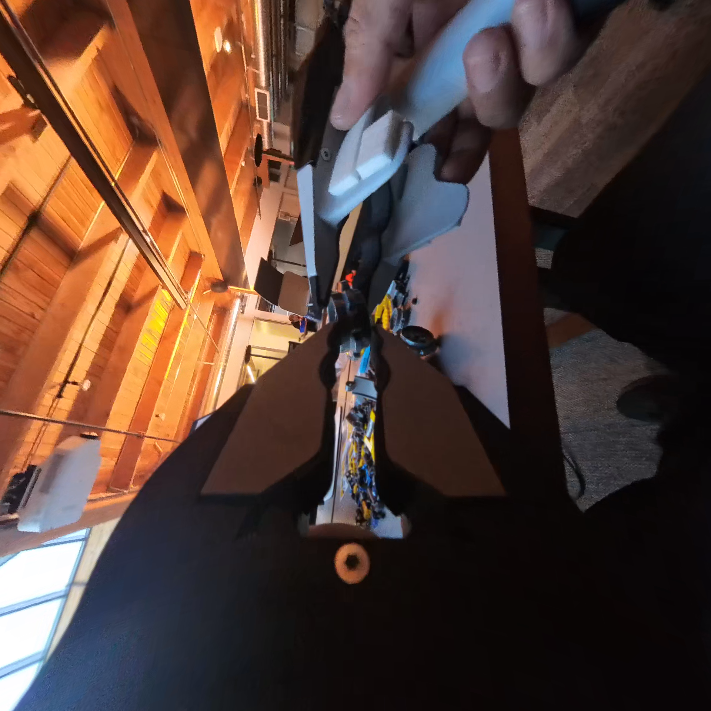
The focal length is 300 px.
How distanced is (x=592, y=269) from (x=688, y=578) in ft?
0.758

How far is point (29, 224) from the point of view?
9.056 feet

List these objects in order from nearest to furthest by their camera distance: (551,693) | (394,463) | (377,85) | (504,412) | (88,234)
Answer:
(551,693), (394,463), (377,85), (504,412), (88,234)

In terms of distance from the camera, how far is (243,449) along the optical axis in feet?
0.243

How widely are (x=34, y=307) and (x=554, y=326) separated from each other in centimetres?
437.5

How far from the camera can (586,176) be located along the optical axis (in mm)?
953

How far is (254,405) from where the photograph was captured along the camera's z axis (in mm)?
86

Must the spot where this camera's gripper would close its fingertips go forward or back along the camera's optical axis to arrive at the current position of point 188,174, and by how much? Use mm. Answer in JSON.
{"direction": "forward", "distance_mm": 4414}

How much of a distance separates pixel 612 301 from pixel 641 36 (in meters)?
1.191

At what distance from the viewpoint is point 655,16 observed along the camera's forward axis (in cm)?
81.8

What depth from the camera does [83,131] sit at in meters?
2.701

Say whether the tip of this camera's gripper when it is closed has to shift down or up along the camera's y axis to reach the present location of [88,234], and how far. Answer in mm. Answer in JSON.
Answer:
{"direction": "up", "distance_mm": 1401}

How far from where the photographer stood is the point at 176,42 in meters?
3.226

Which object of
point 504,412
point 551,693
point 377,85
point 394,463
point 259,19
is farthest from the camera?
point 259,19

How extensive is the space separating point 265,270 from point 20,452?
338.3 cm

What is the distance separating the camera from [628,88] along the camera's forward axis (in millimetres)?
859

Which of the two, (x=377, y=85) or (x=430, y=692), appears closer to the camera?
(x=430, y=692)

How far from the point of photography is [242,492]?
64mm

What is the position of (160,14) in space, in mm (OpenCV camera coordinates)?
(-1961, -3422, 2994)

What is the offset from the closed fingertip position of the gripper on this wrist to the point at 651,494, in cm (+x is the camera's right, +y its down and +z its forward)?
(19.0, 10.4, 3.9)

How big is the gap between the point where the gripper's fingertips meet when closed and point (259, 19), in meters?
7.532

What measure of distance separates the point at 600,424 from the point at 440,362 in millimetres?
805

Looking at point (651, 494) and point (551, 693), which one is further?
point (651, 494)

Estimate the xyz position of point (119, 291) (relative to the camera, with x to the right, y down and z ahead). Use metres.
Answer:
(-3.331, -0.903, 4.215)

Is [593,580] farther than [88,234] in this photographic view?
No

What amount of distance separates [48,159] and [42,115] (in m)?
0.451

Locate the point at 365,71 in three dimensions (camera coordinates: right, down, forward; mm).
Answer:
(4, -118, 124)
